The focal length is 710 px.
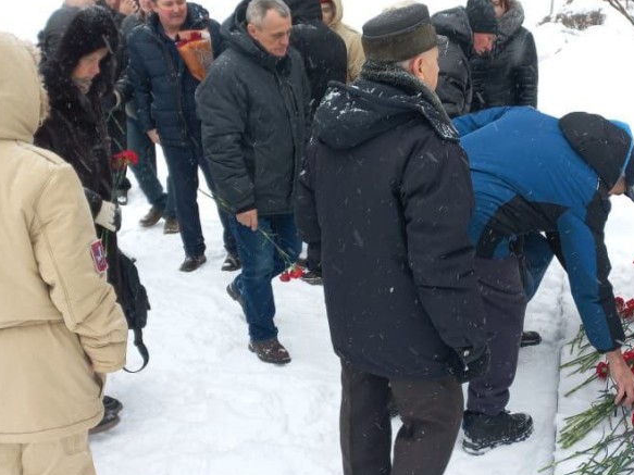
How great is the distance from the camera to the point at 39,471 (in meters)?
2.24

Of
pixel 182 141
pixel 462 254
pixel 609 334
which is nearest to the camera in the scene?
pixel 462 254

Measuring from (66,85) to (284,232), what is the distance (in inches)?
57.8

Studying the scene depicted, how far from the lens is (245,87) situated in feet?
12.0

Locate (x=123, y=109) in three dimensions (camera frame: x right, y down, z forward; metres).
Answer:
(-1.51, -1.02, 5.71)

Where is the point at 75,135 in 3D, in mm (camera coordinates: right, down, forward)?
(-1029, -443, 3139)

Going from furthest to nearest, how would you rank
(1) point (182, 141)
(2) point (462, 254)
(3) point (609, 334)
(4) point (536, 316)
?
(1) point (182, 141), (4) point (536, 316), (3) point (609, 334), (2) point (462, 254)

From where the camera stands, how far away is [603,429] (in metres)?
2.82

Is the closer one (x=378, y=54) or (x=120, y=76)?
(x=378, y=54)

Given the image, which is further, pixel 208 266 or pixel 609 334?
pixel 208 266

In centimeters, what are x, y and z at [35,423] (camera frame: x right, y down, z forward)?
(-81, 54, 217)

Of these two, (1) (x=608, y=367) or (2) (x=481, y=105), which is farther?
(2) (x=481, y=105)

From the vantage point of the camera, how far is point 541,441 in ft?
10.1

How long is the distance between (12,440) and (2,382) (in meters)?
0.18

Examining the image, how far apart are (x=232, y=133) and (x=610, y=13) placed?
20586mm

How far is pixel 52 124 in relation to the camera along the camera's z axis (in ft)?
10.1

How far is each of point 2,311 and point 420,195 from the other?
1.22 metres

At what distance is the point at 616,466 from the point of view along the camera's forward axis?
2491 millimetres

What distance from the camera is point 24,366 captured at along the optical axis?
2.15 m

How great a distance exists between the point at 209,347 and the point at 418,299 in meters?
2.30

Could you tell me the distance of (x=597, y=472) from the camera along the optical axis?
252 cm

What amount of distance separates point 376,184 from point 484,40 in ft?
9.00

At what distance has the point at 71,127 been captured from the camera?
313 cm
